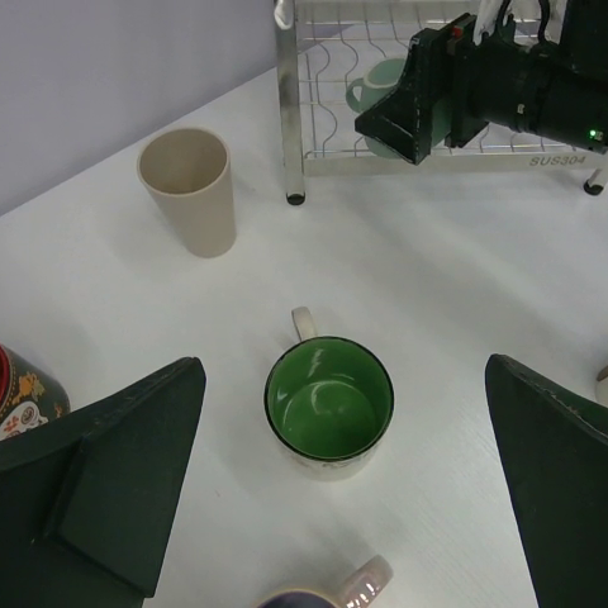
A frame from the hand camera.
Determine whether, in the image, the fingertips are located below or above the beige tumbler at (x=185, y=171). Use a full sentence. In the image, the fingertips are below the beige tumbler at (x=185, y=171).
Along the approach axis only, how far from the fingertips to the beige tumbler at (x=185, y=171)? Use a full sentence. Depth-wise, along the approach, the beige tumbler at (x=185, y=171) lies in front of the fingers by 36.1 centimetres.
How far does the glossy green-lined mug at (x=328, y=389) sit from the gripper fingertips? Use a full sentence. Measured from the fingertips, the glossy green-lined mug at (x=328, y=389) is 34.8 centimetres away.
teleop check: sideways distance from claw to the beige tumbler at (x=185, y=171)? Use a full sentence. The left-right offset of the beige tumbler at (x=185, y=171) with respect to the end effector is 16.8 centimetres left.
